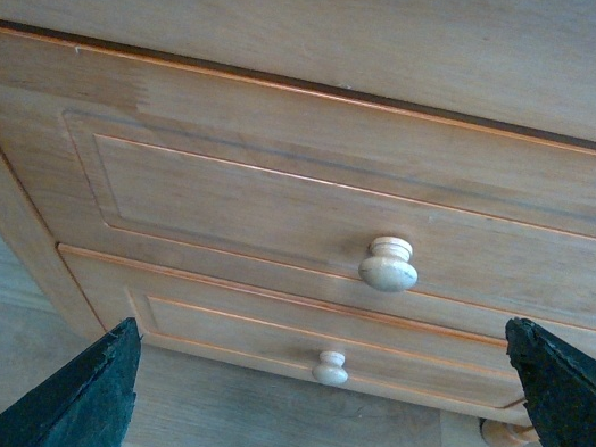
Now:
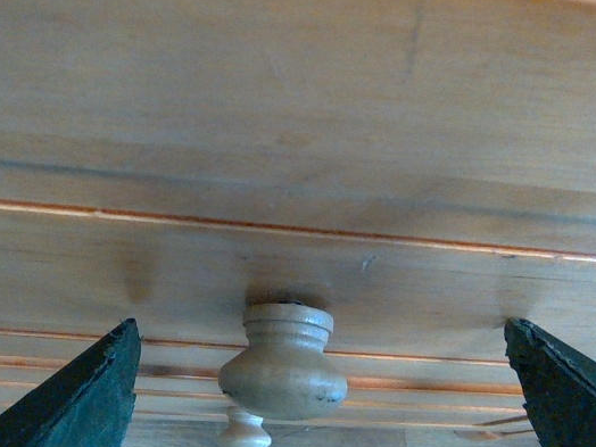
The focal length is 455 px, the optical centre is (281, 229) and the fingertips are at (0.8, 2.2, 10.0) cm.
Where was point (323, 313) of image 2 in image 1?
[407, 243]
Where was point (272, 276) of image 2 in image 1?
[386, 221]
